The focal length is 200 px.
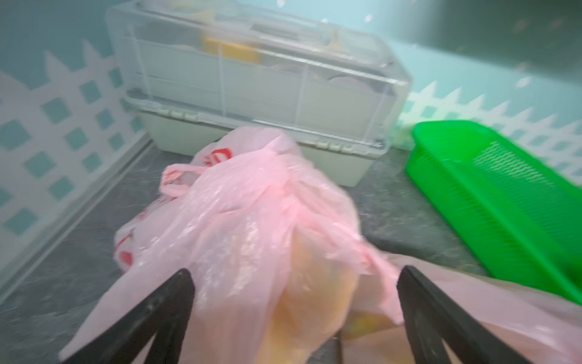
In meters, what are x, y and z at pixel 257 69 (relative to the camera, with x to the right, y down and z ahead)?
(-0.047, -0.129, 0.262)

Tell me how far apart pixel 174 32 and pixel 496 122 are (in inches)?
28.32

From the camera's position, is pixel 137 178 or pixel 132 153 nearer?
pixel 137 178

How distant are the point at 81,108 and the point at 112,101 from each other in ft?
0.166

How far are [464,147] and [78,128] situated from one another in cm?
81.6

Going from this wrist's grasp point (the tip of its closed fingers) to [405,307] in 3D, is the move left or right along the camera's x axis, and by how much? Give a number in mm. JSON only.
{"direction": "right", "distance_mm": 50}

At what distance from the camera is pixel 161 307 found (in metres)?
0.075

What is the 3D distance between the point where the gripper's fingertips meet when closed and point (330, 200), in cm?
6.9

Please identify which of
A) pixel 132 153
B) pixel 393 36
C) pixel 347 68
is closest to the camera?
pixel 347 68

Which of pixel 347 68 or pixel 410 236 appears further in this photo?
pixel 410 236

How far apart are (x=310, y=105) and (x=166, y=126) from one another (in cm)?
22.1

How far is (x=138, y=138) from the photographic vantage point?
43.7 centimetres

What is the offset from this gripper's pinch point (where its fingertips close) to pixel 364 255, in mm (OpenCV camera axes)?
(43, -5, 29)

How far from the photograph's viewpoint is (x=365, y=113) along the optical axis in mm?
288

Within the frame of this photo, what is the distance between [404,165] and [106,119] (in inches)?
24.87

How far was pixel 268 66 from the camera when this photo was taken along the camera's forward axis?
10.25 inches

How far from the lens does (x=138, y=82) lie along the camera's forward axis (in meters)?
0.284

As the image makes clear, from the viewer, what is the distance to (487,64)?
441 millimetres

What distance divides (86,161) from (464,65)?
0.766 meters

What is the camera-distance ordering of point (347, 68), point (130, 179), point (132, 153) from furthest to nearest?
point (132, 153) → point (130, 179) → point (347, 68)

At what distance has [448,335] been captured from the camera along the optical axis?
0.217 feet

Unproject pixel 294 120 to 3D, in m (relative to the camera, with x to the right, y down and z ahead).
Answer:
(0.001, -0.077, 0.302)

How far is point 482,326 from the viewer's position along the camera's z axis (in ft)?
0.208

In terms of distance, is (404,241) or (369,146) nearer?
(369,146)

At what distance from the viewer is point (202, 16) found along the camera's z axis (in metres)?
0.264

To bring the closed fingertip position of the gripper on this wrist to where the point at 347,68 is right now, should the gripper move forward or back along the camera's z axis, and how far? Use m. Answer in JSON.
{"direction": "forward", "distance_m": 0.167}

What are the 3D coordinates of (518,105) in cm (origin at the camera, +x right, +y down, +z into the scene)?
(53.9, -16.0, 48.7)
